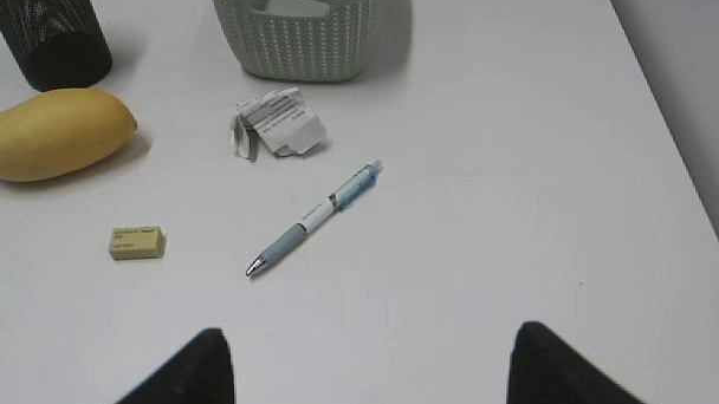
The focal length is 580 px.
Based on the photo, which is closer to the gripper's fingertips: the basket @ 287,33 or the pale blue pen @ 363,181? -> pale blue pen
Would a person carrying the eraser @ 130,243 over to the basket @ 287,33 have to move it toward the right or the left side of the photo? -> right
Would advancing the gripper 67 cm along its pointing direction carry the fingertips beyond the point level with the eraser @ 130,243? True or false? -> true
